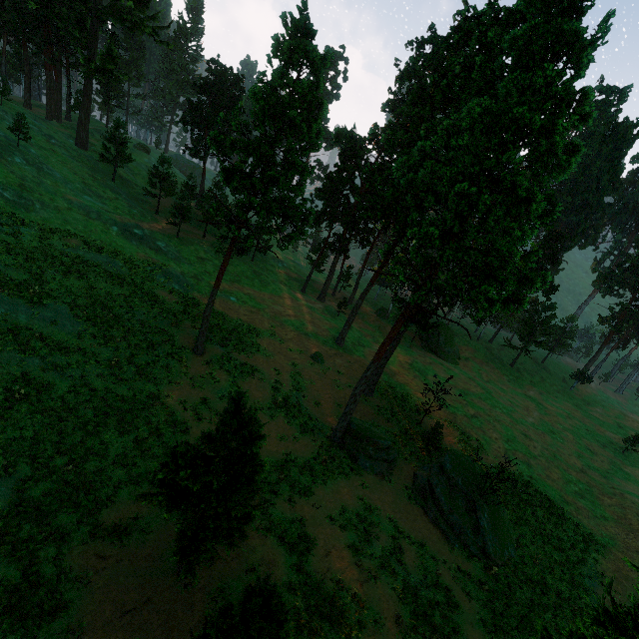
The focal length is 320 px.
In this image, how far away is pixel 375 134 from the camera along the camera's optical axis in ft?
103

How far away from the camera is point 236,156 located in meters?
78.5

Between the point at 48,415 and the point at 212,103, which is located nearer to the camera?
the point at 48,415

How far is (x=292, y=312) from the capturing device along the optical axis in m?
44.9

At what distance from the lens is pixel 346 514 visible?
794 inches

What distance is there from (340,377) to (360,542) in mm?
18296

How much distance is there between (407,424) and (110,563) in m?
26.0

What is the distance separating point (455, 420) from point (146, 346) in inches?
1293

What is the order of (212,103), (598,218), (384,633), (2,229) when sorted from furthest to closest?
(598,218) → (212,103) → (2,229) → (384,633)

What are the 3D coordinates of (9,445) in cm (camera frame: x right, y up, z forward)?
(-1417, -577, 1460)

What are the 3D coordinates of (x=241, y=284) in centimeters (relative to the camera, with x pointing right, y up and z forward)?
(-1100, 497, 4484)

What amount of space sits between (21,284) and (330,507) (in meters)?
25.7

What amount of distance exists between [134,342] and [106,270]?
9976 mm

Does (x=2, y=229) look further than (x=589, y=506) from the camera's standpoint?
No

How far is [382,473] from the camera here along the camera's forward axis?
976 inches

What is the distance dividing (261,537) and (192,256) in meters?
36.0

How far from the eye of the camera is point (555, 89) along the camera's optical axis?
52.6 feet

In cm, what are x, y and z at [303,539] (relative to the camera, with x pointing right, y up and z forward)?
(-89, -1192, 1730)

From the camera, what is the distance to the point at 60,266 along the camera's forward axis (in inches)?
1035

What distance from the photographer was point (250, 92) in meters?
19.5

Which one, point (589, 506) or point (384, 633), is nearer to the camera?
point (384, 633)

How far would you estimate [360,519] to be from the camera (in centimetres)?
2025

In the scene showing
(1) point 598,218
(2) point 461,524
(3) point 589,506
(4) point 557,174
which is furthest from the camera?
(1) point 598,218
